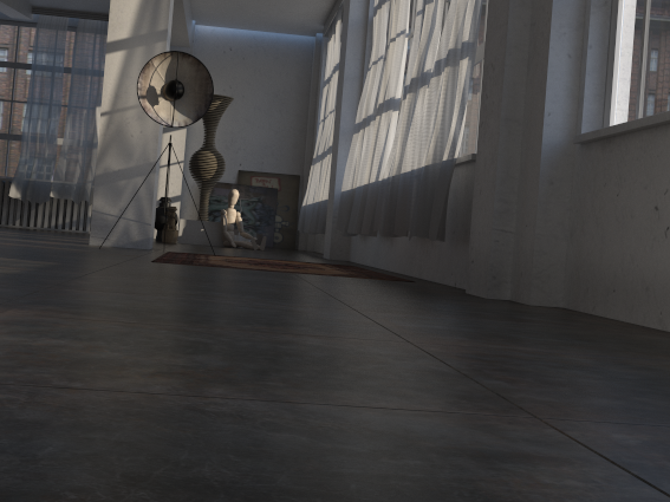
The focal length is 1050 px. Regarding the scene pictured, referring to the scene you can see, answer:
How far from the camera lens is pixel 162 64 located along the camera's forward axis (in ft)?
32.5

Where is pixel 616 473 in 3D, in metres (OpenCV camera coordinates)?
(0.34, 0.27, 1.27)

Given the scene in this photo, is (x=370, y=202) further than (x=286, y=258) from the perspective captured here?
No

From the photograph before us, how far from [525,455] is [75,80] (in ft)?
60.2

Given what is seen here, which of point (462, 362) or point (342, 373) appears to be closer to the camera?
point (342, 373)

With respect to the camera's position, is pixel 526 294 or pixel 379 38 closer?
pixel 526 294

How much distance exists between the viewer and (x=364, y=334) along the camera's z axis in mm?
2863

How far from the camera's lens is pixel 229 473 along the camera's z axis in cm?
111

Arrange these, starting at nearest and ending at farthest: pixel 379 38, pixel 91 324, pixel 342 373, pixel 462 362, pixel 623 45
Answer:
pixel 342 373, pixel 462 362, pixel 91 324, pixel 623 45, pixel 379 38

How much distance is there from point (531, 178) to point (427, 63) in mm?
2927

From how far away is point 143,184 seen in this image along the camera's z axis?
1038 cm

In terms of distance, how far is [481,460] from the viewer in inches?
50.6

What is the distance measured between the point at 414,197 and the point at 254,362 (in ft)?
18.2

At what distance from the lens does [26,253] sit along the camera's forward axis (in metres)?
6.80

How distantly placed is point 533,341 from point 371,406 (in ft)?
5.07

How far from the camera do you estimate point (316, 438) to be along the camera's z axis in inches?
52.6

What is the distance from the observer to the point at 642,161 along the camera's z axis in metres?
4.43

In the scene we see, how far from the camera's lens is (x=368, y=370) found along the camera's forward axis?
209 cm

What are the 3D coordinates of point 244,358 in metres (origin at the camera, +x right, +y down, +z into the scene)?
(-0.18, 0.22, 2.11)

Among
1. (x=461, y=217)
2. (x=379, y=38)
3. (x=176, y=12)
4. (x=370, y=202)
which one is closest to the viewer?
(x=461, y=217)

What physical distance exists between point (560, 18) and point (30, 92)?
49.5 feet

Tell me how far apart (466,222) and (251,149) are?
42.4ft

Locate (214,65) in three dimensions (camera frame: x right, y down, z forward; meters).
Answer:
(-2.24, -3.44, 19.26)
